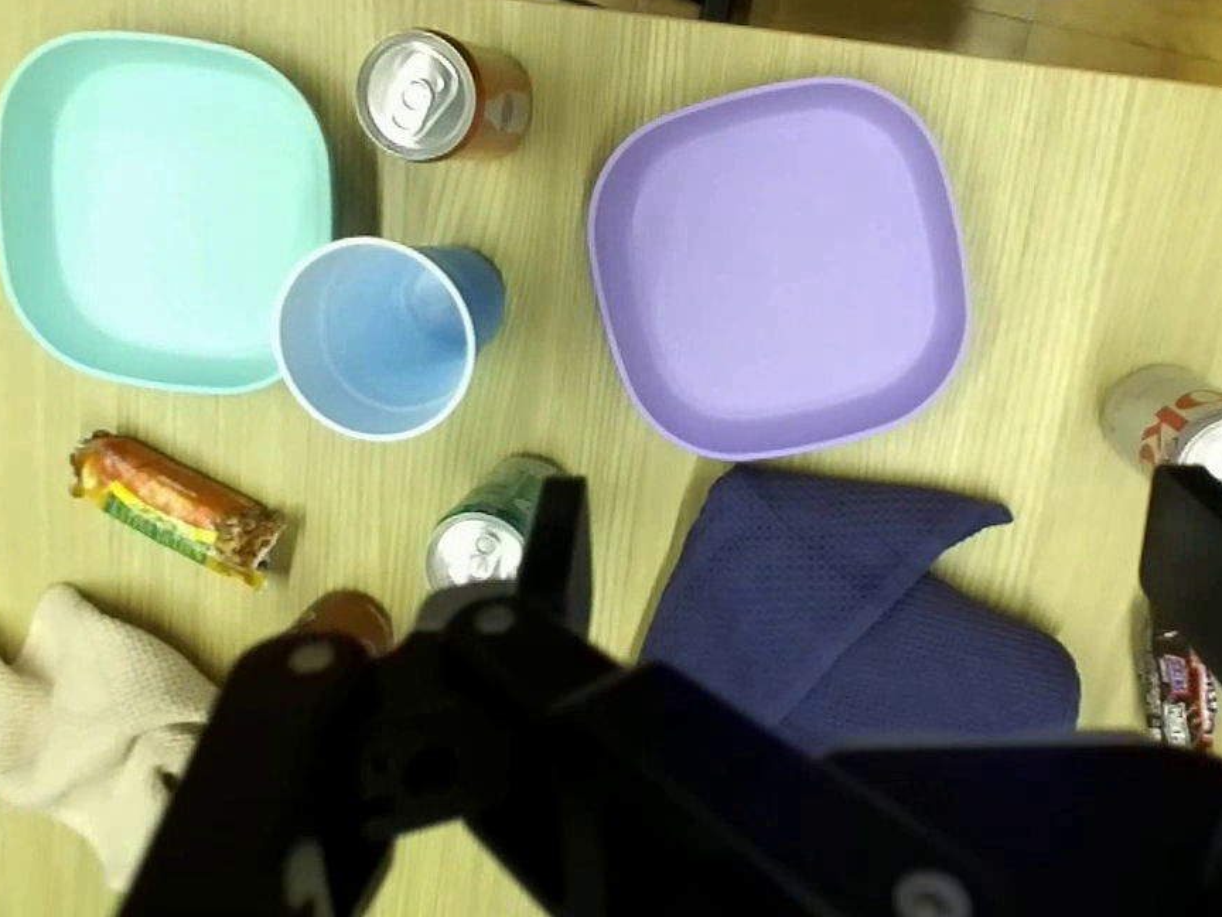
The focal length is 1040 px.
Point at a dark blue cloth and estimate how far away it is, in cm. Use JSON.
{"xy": [849, 606], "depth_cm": 54.5}
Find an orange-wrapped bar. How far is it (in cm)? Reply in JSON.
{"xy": [177, 508], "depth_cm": 58.6}
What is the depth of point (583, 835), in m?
0.10
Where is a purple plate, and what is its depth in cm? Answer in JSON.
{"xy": [785, 268], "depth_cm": 54.7}
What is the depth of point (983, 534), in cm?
56.8
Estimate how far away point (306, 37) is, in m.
0.55
